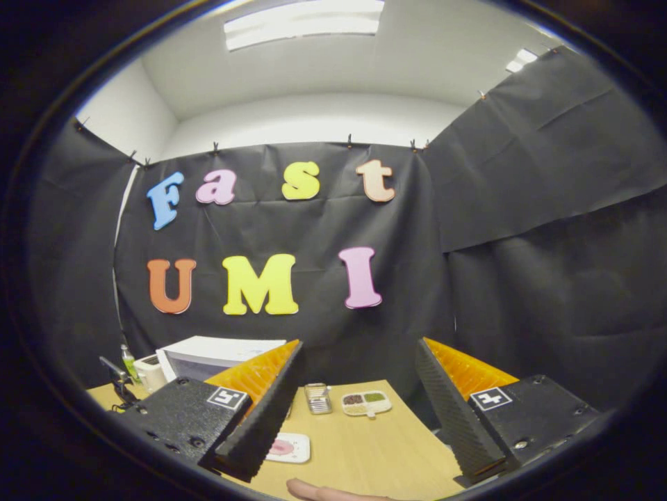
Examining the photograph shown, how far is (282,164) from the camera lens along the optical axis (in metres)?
1.078

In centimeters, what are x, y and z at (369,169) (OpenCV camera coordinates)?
(18.4, -49.3, 111.1)

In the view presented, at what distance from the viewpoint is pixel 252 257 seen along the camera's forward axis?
0.969 meters

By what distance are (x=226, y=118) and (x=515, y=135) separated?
2.206 meters

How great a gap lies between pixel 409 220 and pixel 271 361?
1066 mm

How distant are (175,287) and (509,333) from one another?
1462 millimetres

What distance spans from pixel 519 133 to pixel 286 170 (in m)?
1.077

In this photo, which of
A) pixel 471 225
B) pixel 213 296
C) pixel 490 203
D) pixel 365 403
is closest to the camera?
pixel 365 403

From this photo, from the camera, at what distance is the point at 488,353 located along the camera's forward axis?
26.22 inches

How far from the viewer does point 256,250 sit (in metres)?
0.980

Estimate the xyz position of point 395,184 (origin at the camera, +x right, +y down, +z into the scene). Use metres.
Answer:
(0.326, -0.405, 1.110)

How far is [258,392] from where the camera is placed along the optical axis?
0.084 metres

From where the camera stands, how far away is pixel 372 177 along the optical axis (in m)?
1.101

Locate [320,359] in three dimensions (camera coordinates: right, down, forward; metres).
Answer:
(-0.067, 0.540, 0.873)

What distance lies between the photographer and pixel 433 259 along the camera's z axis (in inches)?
39.63

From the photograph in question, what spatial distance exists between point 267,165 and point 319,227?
19.02 inches

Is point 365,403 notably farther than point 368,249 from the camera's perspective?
No

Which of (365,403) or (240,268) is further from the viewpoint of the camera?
(240,268)

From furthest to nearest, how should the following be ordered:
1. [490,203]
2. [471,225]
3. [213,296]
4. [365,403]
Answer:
1. [213,296]
2. [471,225]
3. [490,203]
4. [365,403]

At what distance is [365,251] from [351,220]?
0.183 meters

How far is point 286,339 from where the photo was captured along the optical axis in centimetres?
88.7

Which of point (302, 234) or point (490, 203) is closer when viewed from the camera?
point (490, 203)

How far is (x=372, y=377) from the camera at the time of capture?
0.872 m
